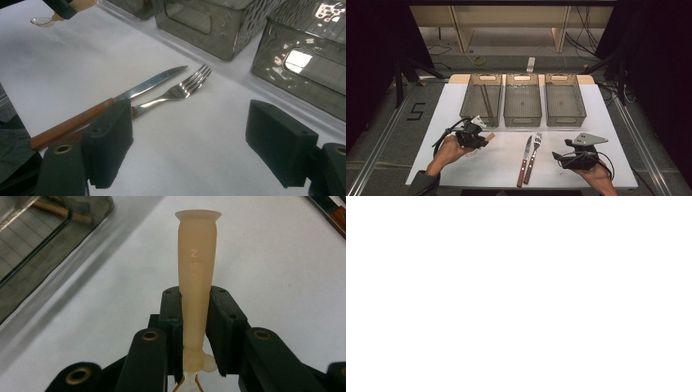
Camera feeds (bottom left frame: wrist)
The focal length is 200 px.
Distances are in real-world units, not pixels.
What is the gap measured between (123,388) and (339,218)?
0.209 metres

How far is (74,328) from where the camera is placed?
6.03 inches

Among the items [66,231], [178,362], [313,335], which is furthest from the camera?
[313,335]

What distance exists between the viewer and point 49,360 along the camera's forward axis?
0.149m

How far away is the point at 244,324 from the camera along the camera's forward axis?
7.2cm

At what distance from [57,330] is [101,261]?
0.201ft

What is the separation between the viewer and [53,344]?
5.93 inches

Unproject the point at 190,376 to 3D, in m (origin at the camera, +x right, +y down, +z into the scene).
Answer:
(0.008, 0.038, 0.093)

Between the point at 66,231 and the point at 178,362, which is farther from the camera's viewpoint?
the point at 66,231

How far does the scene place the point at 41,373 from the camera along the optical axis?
14.7 cm

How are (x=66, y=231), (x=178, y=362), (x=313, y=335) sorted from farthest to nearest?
(x=313, y=335)
(x=66, y=231)
(x=178, y=362)

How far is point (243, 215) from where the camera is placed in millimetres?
172

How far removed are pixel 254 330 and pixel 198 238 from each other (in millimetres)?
42

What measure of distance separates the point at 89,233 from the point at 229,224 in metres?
0.115

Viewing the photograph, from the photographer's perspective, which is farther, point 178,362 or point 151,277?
point 151,277

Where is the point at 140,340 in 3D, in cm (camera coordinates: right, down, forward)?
(-1.1, 1.5, 6.7)

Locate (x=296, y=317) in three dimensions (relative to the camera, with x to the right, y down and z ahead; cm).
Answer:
(9.9, 1.9, 16.0)

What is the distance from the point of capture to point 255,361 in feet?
0.198

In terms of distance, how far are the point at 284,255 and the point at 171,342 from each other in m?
0.142

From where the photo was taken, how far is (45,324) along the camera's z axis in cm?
15.3

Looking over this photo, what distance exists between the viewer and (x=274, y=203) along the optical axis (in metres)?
0.175

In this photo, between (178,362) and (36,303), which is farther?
(36,303)

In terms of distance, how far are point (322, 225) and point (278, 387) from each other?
18.4cm
